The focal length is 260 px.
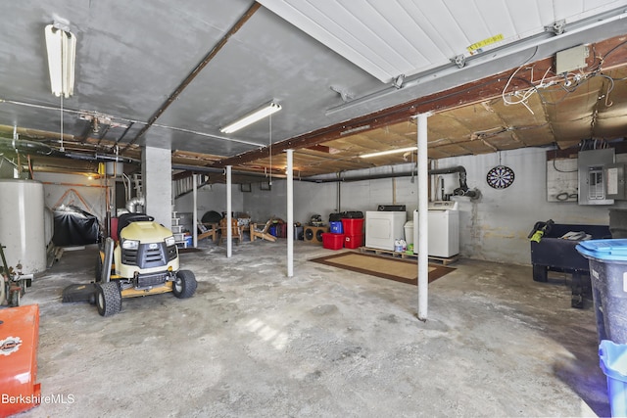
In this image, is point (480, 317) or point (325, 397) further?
point (480, 317)

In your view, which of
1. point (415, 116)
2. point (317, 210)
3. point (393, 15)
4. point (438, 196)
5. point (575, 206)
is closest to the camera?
point (393, 15)

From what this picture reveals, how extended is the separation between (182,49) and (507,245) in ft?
22.0

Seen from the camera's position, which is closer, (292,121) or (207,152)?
(292,121)

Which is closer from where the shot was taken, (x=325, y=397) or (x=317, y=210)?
(x=325, y=397)

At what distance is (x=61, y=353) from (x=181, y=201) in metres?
10.1

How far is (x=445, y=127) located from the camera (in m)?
3.88

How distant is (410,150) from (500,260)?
128 inches

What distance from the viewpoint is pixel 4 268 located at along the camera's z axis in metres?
3.68

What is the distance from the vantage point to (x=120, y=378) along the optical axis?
6.46 feet

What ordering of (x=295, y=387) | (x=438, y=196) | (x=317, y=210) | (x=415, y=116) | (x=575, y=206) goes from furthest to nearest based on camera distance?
(x=317, y=210) > (x=438, y=196) > (x=575, y=206) > (x=415, y=116) > (x=295, y=387)

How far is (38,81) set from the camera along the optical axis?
254 cm

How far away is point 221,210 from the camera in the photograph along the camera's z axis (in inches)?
496

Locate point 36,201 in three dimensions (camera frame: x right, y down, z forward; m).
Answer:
(-5.14, -0.15, 4.76)

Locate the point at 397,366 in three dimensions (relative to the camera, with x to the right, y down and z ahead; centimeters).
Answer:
(69, 129, 210)

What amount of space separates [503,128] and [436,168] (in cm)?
265

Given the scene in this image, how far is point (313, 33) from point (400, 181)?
6.32 meters

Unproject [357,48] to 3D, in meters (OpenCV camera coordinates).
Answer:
(0.32, -1.19, 1.90)

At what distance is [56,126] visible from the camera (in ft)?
13.1

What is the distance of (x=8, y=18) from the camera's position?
1.67 m

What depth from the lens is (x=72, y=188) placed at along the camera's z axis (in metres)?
8.10

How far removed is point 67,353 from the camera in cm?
228

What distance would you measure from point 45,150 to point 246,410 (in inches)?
218
